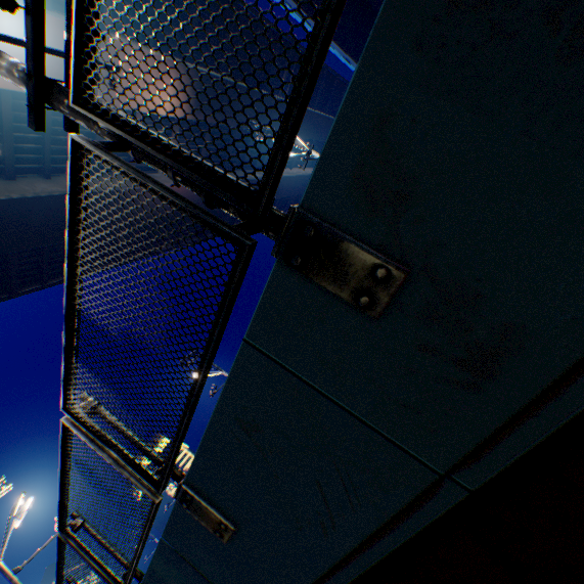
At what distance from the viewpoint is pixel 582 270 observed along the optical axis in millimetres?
1130

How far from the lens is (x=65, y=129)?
3035mm

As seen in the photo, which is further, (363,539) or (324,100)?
(324,100)

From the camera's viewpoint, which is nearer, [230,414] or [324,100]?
[230,414]

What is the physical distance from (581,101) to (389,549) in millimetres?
2398

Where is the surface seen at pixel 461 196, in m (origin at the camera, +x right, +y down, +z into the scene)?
(0.62, -0.35, 1.21)

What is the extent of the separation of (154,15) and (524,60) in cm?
1710

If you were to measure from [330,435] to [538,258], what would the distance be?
133 cm

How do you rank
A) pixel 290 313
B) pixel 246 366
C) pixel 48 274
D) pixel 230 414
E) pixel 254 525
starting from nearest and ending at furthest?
1. pixel 290 313
2. pixel 246 366
3. pixel 230 414
4. pixel 254 525
5. pixel 48 274

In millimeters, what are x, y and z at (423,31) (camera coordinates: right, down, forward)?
(437, -862, 1102)

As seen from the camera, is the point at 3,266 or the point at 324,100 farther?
the point at 324,100

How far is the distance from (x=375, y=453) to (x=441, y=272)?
1.06 meters

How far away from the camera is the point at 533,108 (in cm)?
105

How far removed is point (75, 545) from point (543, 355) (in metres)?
5.44

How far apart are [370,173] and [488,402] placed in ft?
3.59

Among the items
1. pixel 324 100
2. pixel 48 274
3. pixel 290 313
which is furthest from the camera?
pixel 324 100

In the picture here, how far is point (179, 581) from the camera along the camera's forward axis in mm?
3435

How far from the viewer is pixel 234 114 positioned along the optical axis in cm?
133

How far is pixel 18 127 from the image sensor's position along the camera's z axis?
1136 centimetres

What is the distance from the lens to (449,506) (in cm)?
171

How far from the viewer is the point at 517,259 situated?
120cm

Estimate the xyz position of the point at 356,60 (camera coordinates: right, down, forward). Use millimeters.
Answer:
(6813, -24369, 35017)

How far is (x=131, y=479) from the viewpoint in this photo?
276 cm
